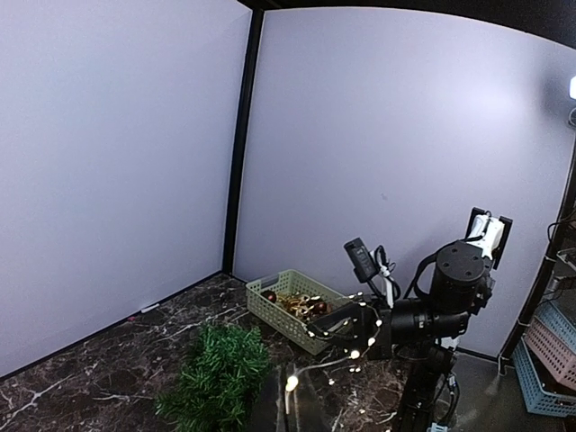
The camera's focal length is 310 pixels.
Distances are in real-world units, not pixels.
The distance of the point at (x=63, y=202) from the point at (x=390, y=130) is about 82.7 cm.
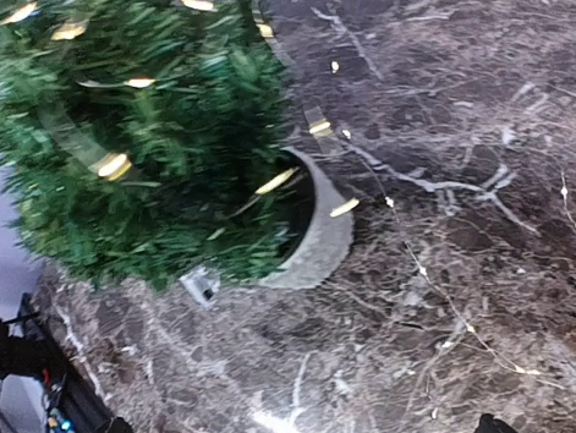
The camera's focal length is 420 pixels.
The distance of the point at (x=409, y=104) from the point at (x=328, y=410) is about 25.1 cm.
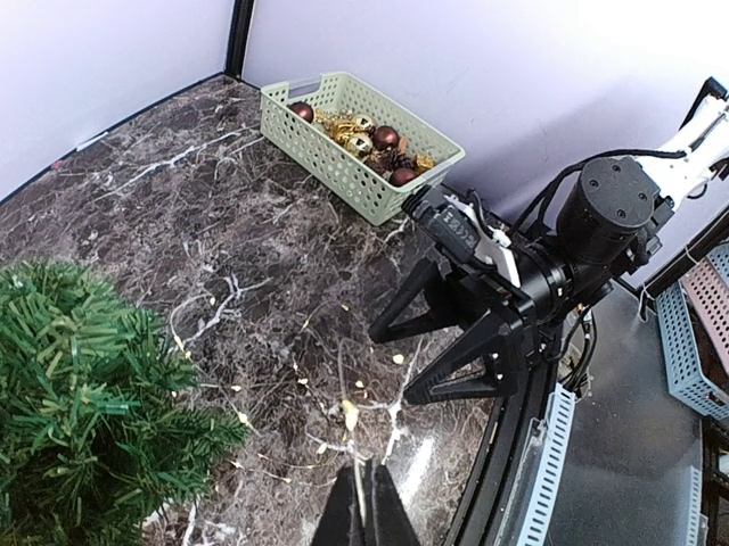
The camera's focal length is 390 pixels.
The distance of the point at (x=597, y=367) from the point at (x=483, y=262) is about 42.2 cm.
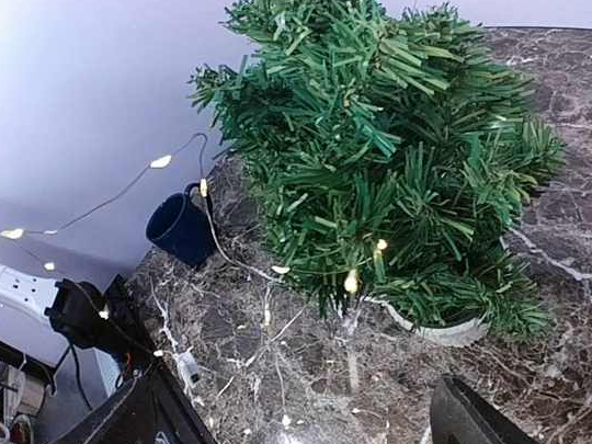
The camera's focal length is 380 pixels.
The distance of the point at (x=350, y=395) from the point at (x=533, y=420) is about 16.3 cm.
